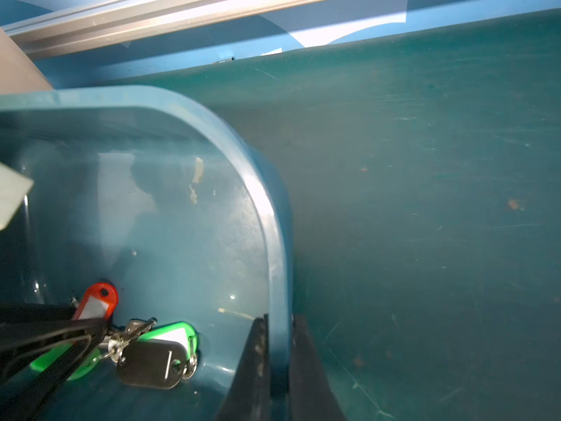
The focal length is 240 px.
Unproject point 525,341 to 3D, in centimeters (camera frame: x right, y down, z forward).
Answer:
(13.3, 6.7, 13.9)

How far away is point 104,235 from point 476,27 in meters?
0.388

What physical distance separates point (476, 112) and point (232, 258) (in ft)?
0.751

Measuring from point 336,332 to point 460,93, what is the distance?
0.220 meters

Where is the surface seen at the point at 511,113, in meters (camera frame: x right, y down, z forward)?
(0.187, -0.074, 0.201)

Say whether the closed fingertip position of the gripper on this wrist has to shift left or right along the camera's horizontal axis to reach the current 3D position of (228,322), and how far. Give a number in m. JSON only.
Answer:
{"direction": "left", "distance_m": 0.032}

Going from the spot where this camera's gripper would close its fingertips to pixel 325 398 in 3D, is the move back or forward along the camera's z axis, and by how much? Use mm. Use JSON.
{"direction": "back", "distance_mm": 36}

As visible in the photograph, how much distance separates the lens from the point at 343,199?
0.630 feet

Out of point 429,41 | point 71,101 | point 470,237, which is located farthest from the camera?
point 429,41

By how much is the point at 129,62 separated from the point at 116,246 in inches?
11.11

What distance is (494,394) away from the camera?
131 millimetres

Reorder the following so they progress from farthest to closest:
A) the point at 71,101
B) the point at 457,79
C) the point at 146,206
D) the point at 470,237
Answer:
the point at 457,79 → the point at 470,237 → the point at 146,206 → the point at 71,101

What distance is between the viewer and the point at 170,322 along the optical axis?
153 millimetres

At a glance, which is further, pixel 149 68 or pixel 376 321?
pixel 149 68

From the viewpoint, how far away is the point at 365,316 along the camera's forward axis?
6.10 inches

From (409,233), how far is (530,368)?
8.4cm

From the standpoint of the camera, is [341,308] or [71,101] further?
[341,308]

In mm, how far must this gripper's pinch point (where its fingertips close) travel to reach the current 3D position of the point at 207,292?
69

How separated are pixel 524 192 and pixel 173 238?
0.239 m

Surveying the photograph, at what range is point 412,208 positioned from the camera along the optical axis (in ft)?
0.592

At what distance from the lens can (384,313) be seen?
154 millimetres

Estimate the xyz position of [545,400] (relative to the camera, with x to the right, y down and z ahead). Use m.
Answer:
(0.131, 0.088, 0.128)

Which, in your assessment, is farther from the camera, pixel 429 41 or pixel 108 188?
pixel 429 41

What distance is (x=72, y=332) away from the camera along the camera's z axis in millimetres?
136

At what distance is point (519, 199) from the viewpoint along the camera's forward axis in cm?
17.1

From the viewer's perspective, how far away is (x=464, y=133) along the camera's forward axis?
0.200 meters

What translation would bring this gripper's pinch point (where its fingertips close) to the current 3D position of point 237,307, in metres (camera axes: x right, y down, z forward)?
(-0.026, 0.008, 0.050)
